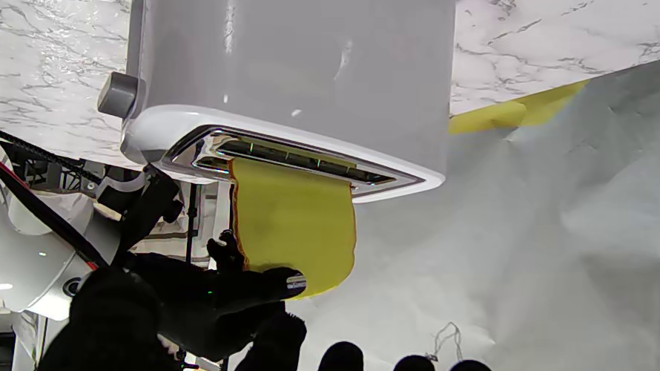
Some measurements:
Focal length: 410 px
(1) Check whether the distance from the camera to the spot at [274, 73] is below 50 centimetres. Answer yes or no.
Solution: Yes
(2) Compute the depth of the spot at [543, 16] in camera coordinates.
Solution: About 38.3 centimetres
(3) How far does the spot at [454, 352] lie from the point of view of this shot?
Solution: About 80.7 centimetres
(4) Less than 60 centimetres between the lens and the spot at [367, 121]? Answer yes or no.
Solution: Yes
